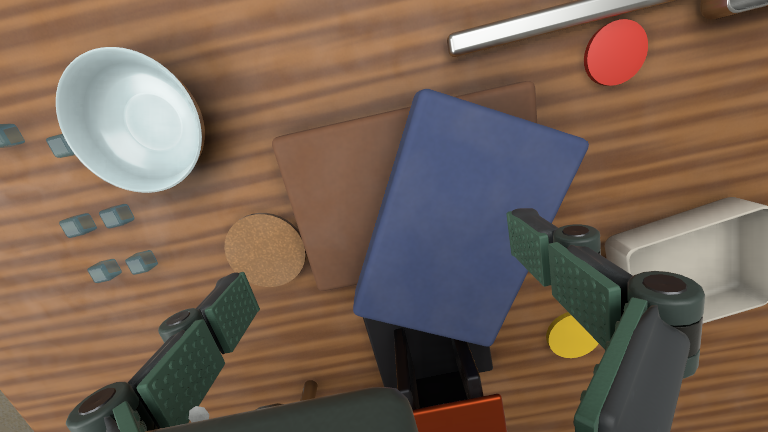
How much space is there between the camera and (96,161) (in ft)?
0.885

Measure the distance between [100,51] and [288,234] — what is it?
0.647 ft

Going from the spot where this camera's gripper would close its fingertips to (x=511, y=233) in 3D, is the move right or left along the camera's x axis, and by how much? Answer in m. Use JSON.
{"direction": "right", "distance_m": 0.067}

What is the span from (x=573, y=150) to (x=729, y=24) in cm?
19.3

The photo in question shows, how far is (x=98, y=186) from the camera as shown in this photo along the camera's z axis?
1.002 feet

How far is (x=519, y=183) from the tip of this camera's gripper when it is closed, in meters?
0.133

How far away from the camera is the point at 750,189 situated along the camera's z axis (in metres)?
0.316

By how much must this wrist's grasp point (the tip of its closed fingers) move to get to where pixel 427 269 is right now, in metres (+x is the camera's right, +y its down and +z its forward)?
(0.038, 0.019, 0.090)

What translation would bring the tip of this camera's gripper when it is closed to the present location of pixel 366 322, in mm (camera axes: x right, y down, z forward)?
(-15, 91, 179)

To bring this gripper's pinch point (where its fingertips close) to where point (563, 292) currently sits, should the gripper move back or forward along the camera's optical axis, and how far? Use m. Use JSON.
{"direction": "back", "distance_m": 0.051}

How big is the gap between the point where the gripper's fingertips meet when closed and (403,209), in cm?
8.1

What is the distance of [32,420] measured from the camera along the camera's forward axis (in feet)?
1.306

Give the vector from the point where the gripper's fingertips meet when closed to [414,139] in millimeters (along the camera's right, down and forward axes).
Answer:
(25, -78, 57)

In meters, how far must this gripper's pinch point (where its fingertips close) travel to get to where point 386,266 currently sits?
0.090

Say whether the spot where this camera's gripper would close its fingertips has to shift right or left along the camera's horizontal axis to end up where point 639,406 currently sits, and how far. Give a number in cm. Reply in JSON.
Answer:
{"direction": "right", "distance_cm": 5.6}

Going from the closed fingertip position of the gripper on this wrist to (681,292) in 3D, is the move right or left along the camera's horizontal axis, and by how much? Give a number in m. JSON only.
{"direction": "right", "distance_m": 0.080}

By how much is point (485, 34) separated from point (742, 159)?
0.912 ft

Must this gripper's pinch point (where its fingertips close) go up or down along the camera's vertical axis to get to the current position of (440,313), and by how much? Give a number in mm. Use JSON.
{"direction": "down", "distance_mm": 58}

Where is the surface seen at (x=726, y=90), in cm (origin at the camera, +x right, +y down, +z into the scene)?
(30.3, -11.1, 28.6)

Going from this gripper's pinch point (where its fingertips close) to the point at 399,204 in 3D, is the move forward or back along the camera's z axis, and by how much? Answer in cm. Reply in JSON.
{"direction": "forward", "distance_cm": 7.2}
